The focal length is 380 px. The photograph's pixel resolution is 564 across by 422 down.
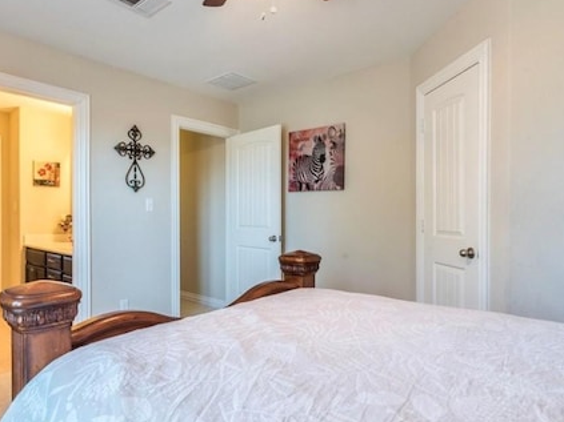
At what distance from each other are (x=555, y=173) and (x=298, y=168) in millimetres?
2136

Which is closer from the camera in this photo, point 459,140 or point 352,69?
point 459,140

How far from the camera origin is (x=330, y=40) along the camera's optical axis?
9.17 ft

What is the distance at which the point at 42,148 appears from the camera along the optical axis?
431cm

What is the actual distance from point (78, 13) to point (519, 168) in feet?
8.56

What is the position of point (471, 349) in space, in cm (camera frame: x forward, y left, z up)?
(109, -50, -37)

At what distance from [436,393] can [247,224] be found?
128 inches

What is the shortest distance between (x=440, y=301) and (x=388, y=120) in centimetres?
148

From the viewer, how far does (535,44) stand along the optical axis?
2054 millimetres

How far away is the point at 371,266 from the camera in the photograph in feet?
11.1

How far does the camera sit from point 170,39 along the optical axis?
8.58 ft

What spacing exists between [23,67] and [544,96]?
10.1ft

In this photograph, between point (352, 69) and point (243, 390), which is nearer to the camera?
point (243, 390)

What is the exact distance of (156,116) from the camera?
3398mm

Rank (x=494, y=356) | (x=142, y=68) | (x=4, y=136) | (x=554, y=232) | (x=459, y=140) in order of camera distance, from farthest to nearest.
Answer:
(x=4, y=136) > (x=142, y=68) > (x=459, y=140) > (x=554, y=232) > (x=494, y=356)

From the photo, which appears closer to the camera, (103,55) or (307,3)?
(307,3)

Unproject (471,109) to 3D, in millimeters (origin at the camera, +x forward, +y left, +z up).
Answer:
(2436, -1088, 591)

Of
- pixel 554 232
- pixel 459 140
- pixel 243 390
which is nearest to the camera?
pixel 243 390

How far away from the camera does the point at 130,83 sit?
10.4ft

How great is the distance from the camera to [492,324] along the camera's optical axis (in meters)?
1.35

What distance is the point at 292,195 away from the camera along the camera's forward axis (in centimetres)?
383

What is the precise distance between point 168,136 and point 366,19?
1.92 metres

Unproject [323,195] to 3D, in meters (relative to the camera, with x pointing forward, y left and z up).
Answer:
(3.63, -0.36, 0.14)
